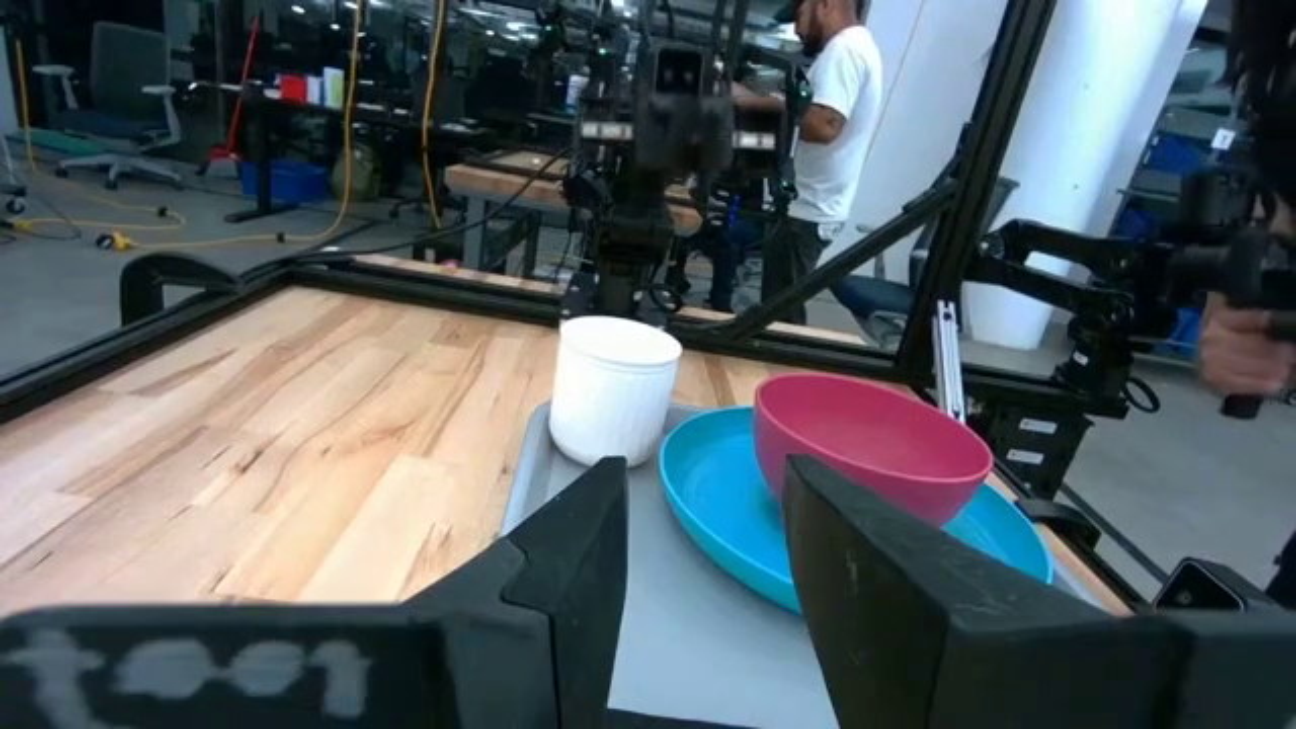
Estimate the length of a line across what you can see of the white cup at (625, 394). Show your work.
True size ≈ 8.0 cm
Edges: (555, 384), (669, 401)
Apparent size = √((669 - 555)² + (401 - 384)²) = 115 px
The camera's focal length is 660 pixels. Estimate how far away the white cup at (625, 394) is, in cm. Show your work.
Distance = focal length · true size / apparent size = 660 · 8.0 / 115 = 45.9 cm
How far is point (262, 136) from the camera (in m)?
3.82
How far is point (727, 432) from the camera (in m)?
0.52
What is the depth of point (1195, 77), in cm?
380.7
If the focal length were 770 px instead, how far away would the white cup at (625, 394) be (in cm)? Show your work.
Distance = focal length · true size / apparent size = 770 · 8.0 / 115 = 53.6 cm
